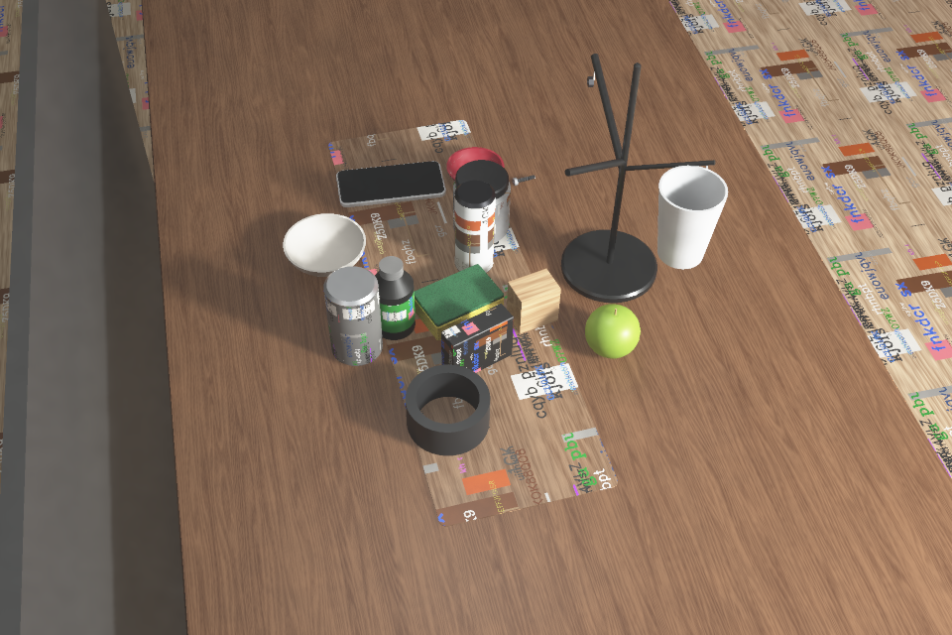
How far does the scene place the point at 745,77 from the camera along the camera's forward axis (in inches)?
117.03

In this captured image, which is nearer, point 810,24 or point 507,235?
point 507,235

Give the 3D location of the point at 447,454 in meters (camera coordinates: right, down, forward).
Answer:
(-0.034, 0.164, 1.381)

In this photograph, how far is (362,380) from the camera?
4.784ft

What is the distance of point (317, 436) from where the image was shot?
1.401 m

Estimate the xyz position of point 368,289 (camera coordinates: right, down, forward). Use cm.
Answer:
(-13.0, -3.4, 139.5)

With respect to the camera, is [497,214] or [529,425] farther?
[497,214]

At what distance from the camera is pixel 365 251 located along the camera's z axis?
160.6cm

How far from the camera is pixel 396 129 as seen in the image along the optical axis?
1.781 m

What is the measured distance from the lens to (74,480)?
1207mm

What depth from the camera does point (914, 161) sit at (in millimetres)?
2767

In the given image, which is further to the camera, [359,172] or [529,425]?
[359,172]

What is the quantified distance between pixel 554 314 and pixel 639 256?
16.2 centimetres

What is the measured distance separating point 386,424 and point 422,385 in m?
0.068

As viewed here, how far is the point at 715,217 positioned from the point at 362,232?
48.6cm

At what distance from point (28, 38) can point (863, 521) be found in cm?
115.3

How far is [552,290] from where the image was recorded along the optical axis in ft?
4.852

